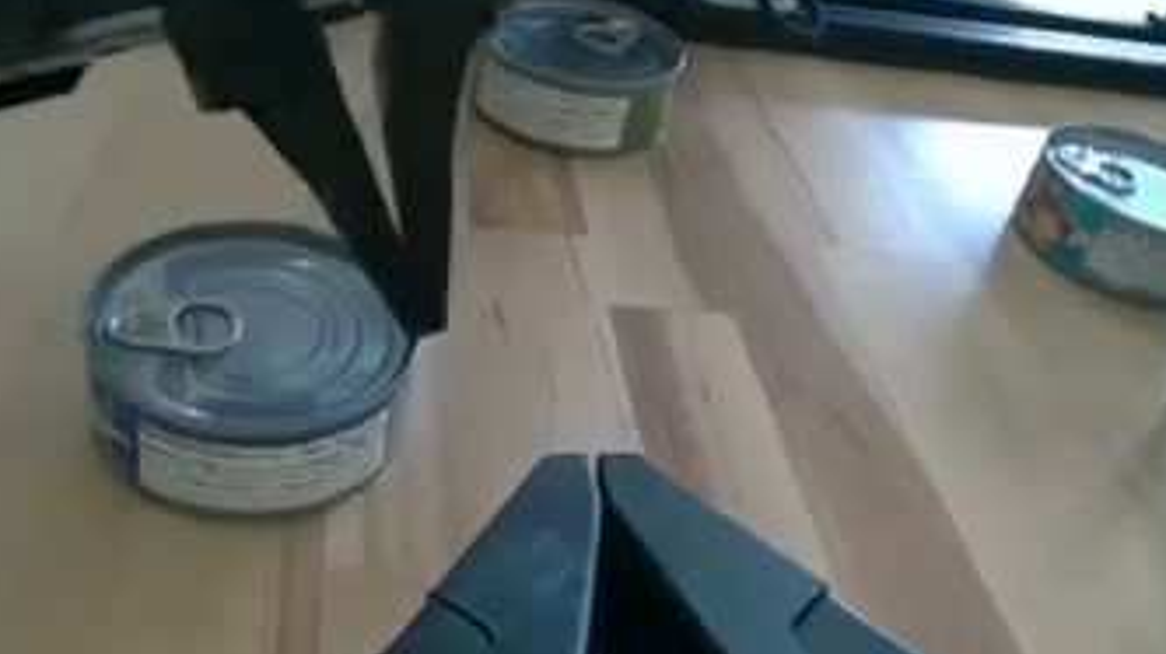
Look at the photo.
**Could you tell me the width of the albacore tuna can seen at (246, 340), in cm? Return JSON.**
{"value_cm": 7.5}

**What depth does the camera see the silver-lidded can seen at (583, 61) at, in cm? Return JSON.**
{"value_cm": 45.3}

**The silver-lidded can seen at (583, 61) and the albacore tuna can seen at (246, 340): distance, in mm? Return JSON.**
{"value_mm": 226}

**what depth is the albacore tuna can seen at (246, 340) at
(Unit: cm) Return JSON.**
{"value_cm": 27.9}

